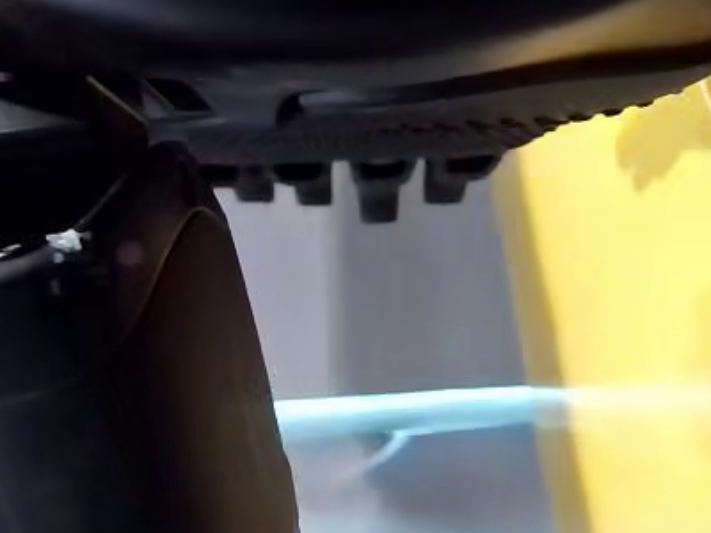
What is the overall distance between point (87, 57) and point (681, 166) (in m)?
0.170

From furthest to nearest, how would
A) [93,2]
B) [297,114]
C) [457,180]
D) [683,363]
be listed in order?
1. [683,363]
2. [457,180]
3. [297,114]
4. [93,2]

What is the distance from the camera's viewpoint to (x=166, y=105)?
69 mm

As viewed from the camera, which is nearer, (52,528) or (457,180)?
(52,528)

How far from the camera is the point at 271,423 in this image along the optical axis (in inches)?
3.42

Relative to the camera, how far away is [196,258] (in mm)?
69

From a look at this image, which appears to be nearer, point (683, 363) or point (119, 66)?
point (119, 66)

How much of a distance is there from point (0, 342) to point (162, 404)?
0.74 inches

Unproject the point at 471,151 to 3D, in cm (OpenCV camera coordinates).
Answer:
(1.9, -2.0, 9.4)

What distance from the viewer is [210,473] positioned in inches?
2.67

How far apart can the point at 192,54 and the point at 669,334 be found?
0.173m

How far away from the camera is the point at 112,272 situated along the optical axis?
0.054 m

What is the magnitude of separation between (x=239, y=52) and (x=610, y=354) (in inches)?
7.35

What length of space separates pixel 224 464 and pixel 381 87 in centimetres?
5.3

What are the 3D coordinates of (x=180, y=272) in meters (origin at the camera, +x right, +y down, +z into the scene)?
(-0.022, 0.001, 0.065)

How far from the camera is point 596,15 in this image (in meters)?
0.057

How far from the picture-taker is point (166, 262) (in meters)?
0.063

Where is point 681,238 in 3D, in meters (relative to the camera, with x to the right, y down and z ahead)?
(0.095, -0.009, 0.173)

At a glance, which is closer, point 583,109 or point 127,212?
point 127,212

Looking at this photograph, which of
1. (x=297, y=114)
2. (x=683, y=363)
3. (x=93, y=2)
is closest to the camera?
(x=93, y=2)

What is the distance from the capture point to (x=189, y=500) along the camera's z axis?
0.064m

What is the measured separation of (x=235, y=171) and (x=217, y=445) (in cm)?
5.0

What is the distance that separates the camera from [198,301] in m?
0.068
